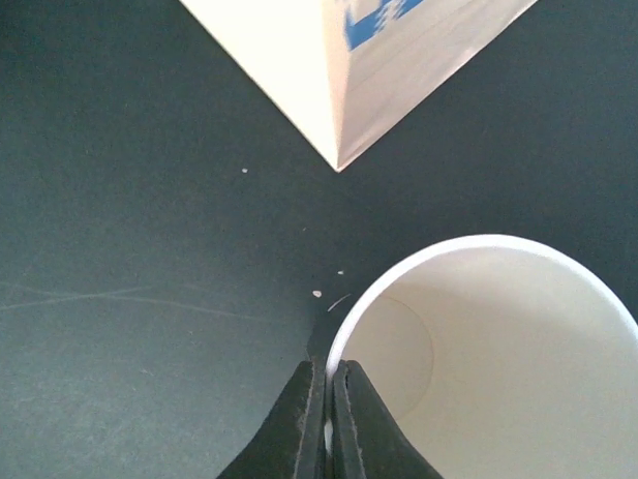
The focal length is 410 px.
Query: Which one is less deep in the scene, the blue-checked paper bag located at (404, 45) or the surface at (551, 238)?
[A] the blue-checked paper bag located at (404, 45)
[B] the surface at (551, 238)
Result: [A] the blue-checked paper bag located at (404, 45)
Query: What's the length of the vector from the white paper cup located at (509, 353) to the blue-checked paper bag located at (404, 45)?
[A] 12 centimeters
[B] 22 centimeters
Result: [A] 12 centimeters
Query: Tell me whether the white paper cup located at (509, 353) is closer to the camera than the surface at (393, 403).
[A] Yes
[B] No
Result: [A] Yes
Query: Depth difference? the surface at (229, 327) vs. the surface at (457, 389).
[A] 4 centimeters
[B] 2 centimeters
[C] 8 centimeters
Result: [A] 4 centimeters
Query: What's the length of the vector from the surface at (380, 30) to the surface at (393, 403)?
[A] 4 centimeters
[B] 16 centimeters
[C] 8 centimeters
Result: [B] 16 centimeters
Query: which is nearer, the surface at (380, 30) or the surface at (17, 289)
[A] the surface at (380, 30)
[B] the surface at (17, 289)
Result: [A] the surface at (380, 30)
